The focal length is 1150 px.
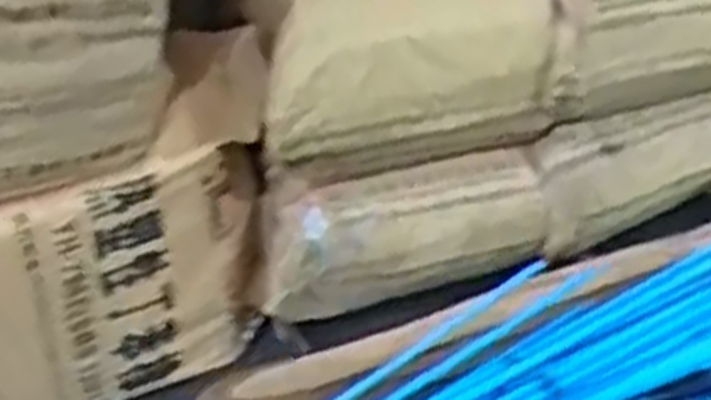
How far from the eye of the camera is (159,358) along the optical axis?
5.302 feet

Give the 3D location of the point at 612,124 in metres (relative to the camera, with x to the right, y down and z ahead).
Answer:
(0.395, -0.117, 1.755)

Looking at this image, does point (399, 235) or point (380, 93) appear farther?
point (399, 235)

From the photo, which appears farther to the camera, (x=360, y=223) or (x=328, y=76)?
(x=360, y=223)

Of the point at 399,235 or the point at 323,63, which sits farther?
the point at 399,235

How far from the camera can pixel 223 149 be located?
152.0 centimetres

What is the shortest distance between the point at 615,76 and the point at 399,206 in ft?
1.214

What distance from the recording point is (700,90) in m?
1.807

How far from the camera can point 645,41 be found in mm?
1665

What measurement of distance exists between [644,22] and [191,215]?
69.4cm

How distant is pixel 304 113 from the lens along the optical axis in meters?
1.479

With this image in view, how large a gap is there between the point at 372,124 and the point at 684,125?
1.952 ft

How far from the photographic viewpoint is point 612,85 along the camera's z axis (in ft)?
5.544

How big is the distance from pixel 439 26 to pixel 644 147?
0.520m

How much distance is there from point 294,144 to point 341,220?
164mm

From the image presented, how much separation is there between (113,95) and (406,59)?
0.368m

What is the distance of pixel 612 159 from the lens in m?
1.805

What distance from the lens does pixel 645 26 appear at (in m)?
1.644

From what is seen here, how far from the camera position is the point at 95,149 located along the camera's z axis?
1.424 meters

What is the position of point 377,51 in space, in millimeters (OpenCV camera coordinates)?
(28, -187, 1460)

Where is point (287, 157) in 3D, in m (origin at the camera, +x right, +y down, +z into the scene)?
(-0.088, -0.055, 1.527)
